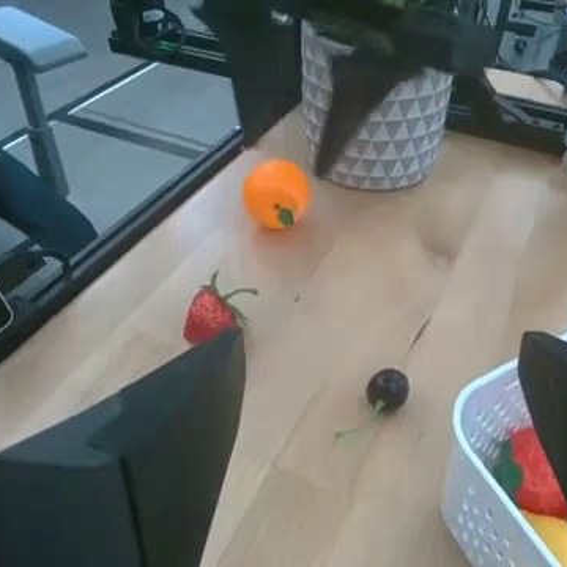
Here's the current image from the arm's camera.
What is the depth value of the potted plant at (386, 163)? Answer in m. Leave out the unit.
Answer:
0.445
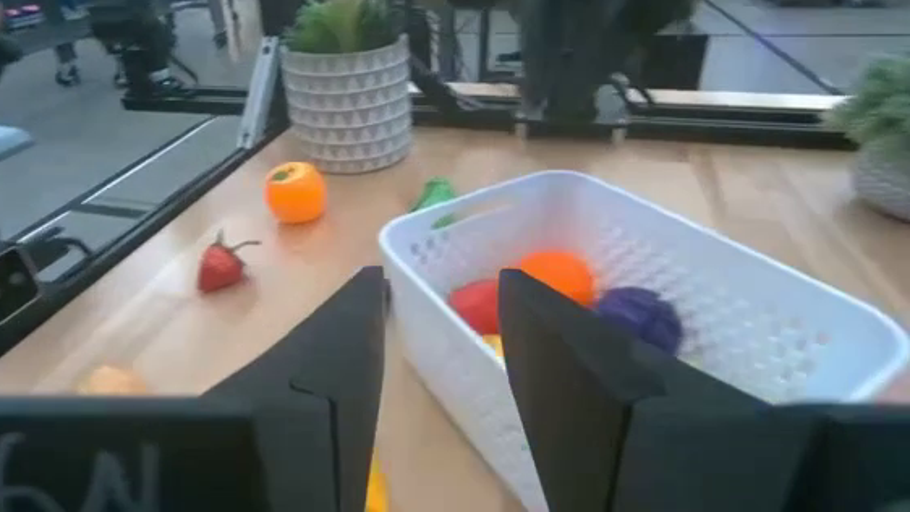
What is the depth value of the red toy strawberry at (221, 271)? Answer in m. Leave out the unit.
Answer:
0.383
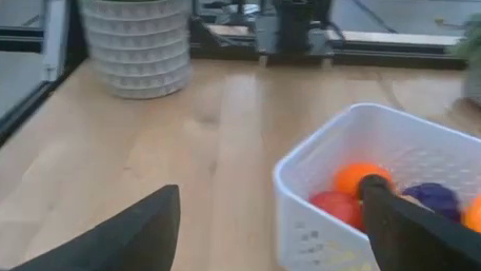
What is the depth value of the white patterned plant pot at (134, 30)? Answer in m. Leave out the unit.
Answer:
0.407
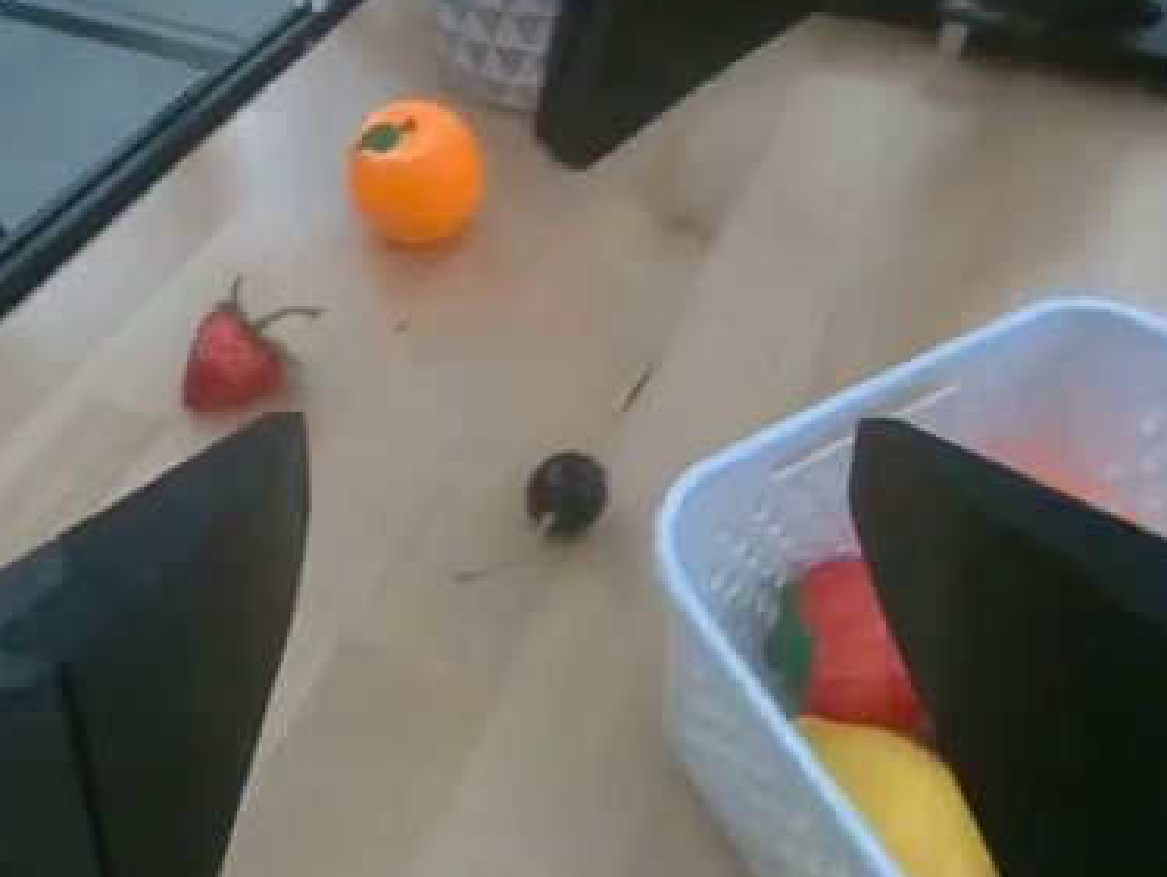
What is the depth value of the strawberry at (232, 372)? Answer in m. Leave out the unit.
Answer:
0.332
